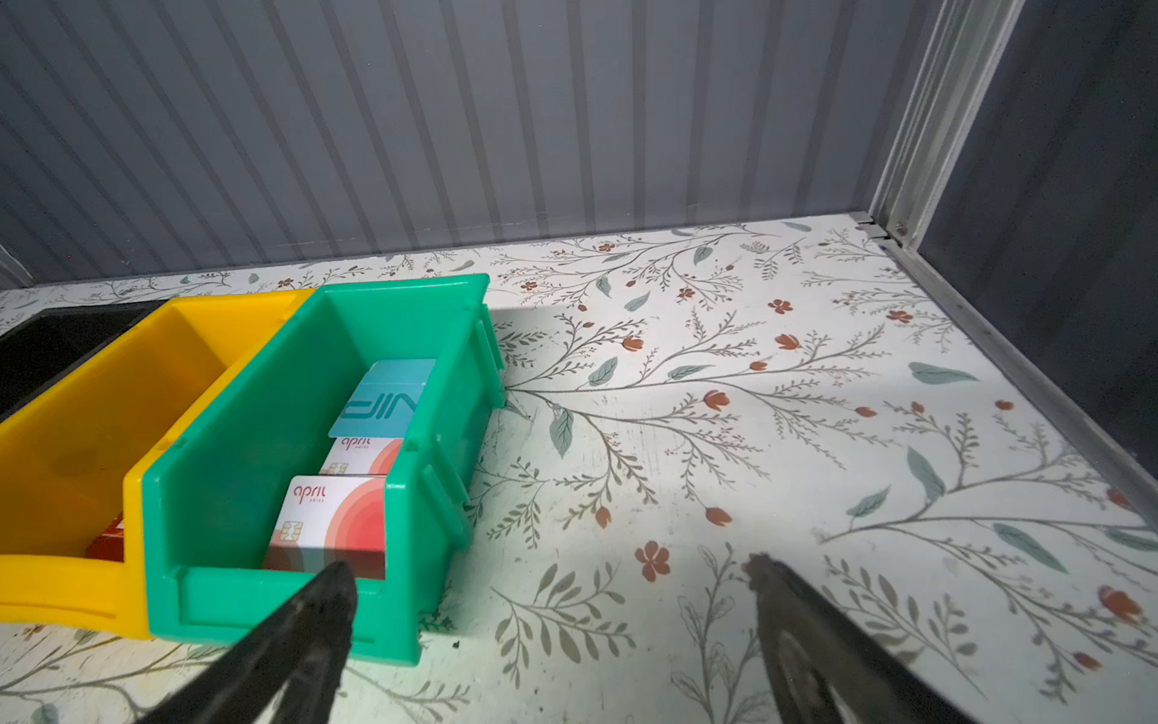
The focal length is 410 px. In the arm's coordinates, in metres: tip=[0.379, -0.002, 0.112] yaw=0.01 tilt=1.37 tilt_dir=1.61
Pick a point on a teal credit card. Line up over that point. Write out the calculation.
Teal credit card: at (380, 408)
Spot straight below the gripper: (592, 714)
Gap right in the picture ≈ -0.126 m
Gap up in the picture ≈ 0.138 m
Picture right, in the arm's axes = (cos(yaw), sin(yaw)) = (cos(0.01), sin(0.01)) = (1.000, 0.010)
Picture up, in the arm's axes = (-sin(yaw), cos(yaw)) = (-0.010, 1.000)
Move = gap right × picture right + gap up × picture up = -0.126 × (1.000, 0.010) + 0.138 × (-0.010, 1.000) = (-0.127, 0.137) m
Goal = tip + move = (0.379, -0.002) + (-0.127, 0.137) = (0.252, 0.135) m
Length of the move = √((-0.127)² + 0.137²) = 0.187 m
Lined up to begin with (within 0.02 m)? 0.187 ≥ 0.02, so no
